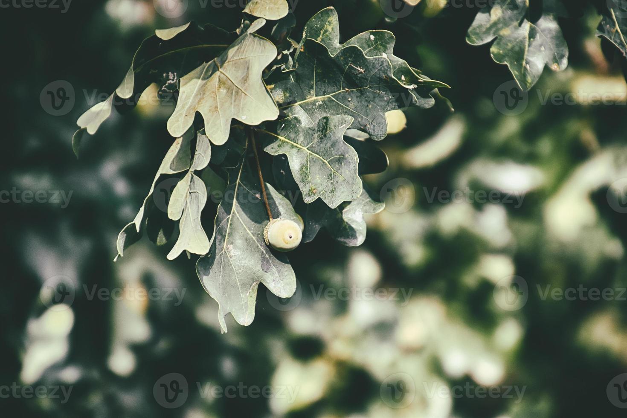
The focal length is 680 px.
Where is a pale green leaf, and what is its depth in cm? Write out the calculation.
Position in the image: (245, 248)
Edges: (240, 323), (242, 155)
Apparent size = sqrt((242 - 240)^2 + (323 - 155)^2) = 168 px
Actual size ≈ 7.4 cm
Depth = focal length * actual size / apparent size = 680 * 7.4 / 168 = 30.0 cm
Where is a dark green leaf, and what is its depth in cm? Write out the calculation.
Position in the image: (342, 88)
Edges: (277, 85), (413, 100)
Apparent size = sqrt((413 - 277)^2 + (100 - 85)^2) = 137 px
Actual size ≈ 5.8 cm
Depth = focal length * actual size / apparent size = 680 * 5.8 / 137 = 28.8 cm
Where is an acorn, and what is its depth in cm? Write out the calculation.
Position in the image: (283, 234)
Edges: (263, 232), (302, 237)
Apparent size = sqrt((302 - 263)^2 + (237 - 232)^2) = 39 px
Actual size ≈ 1.7 cm
Depth = focal length * actual size / apparent size = 680 * 1.7 / 39 = 29.6 cm
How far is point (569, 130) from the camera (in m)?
0.406
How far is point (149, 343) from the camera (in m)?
0.412
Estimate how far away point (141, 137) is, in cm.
40.1
